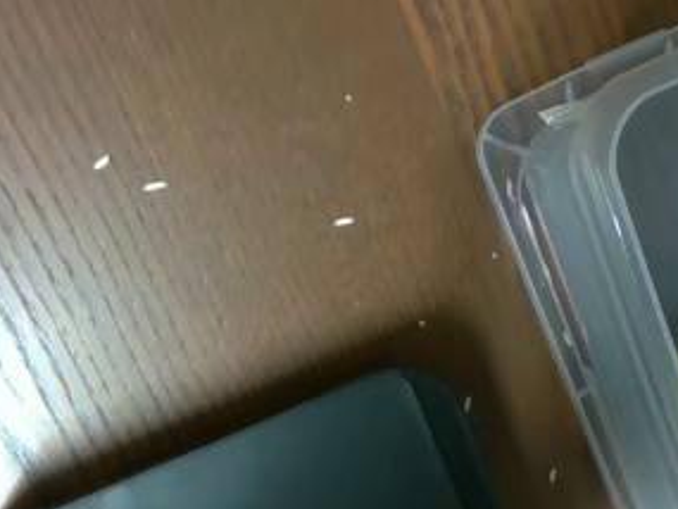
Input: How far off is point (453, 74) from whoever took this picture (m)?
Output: 0.297 m
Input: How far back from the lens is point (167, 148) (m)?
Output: 0.289 m
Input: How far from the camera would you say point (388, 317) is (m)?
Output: 0.301 m
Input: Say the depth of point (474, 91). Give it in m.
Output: 0.298 m
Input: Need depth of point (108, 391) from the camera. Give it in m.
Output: 0.294 m
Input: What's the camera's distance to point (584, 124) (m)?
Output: 0.202 m
